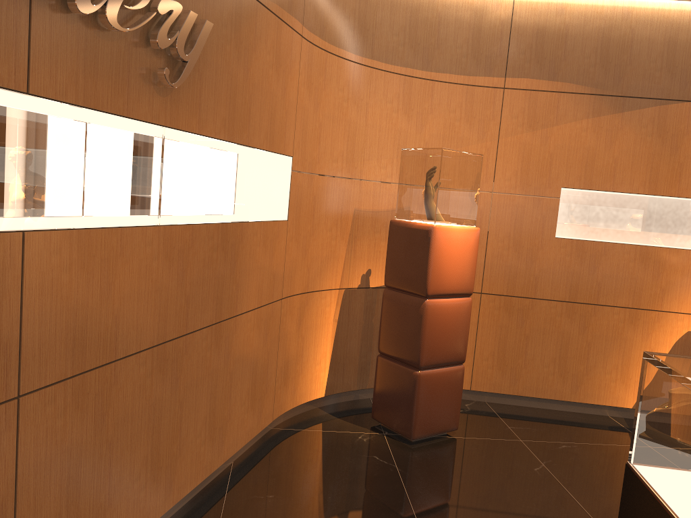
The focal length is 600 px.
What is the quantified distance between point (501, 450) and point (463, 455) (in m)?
0.31

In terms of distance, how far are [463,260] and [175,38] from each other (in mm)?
2442

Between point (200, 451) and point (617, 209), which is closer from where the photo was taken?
point (200, 451)

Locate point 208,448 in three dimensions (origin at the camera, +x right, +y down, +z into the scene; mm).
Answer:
(-715, 994, 3130)

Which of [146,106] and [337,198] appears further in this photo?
[337,198]

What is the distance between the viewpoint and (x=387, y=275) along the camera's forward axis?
4.25 meters

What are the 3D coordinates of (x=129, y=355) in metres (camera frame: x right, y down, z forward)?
(-0.86, 0.39, 2.38)

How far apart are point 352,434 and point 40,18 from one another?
3.22m

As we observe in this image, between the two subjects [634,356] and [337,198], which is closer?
[337,198]

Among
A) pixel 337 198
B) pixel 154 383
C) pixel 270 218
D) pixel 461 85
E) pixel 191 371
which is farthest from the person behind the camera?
pixel 461 85

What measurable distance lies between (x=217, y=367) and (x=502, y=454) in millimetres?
2087

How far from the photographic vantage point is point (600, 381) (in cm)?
493

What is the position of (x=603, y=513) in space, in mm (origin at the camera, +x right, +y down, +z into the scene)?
(1443, 1424, 3346)

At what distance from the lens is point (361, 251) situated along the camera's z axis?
15.2 ft

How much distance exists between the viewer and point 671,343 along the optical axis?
4.85 m

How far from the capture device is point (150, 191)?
239 centimetres

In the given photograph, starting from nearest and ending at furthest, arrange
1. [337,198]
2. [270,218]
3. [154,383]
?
1. [154,383]
2. [270,218]
3. [337,198]

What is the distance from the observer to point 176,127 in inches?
98.7

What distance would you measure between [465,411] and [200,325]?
106 inches

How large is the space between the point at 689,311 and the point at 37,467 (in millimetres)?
4734

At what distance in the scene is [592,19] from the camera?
467cm

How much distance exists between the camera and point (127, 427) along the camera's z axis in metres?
2.41

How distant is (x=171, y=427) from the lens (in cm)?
275
